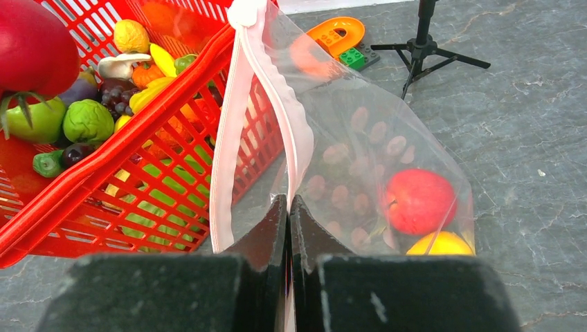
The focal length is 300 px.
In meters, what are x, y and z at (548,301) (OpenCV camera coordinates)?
(0.261, 0.137, 0.303)

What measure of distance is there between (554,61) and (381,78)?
0.804ft

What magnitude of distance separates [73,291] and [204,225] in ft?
1.23

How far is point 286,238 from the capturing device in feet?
0.32

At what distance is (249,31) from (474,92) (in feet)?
1.37

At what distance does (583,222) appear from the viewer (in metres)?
0.33

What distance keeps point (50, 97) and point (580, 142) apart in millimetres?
554

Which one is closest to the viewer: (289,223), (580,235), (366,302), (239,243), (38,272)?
(366,302)

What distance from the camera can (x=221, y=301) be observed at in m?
0.03

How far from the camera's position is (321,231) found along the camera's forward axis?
0.316 feet

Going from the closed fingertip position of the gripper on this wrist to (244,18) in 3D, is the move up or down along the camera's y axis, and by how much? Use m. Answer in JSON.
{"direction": "up", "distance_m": 0.092}

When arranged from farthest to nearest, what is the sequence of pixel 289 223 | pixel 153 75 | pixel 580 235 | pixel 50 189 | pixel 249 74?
1. pixel 153 75
2. pixel 580 235
3. pixel 50 189
4. pixel 249 74
5. pixel 289 223

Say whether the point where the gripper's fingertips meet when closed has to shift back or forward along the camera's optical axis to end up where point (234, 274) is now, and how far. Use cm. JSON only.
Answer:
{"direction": "back", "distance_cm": 11.7}

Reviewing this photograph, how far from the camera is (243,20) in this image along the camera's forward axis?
15.1 cm

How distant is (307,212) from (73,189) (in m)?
0.19

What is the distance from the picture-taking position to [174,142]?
27.2cm

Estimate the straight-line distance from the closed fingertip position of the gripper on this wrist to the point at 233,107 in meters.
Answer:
0.06

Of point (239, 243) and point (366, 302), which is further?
point (239, 243)

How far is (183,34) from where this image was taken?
18.27 inches

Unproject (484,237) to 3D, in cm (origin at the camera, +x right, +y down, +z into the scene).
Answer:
(22.4, 8.2, 34.5)

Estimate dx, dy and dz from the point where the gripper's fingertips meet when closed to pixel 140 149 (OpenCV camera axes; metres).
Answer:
(-0.118, -0.031, 0.087)

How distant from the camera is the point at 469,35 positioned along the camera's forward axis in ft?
1.64

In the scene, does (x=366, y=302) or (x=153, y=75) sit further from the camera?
(x=153, y=75)

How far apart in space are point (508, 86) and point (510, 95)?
16 mm

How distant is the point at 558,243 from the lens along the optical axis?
32.5cm

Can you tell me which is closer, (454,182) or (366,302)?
(366,302)

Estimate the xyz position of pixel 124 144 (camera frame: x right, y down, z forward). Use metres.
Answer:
(-0.121, -0.017, 0.216)
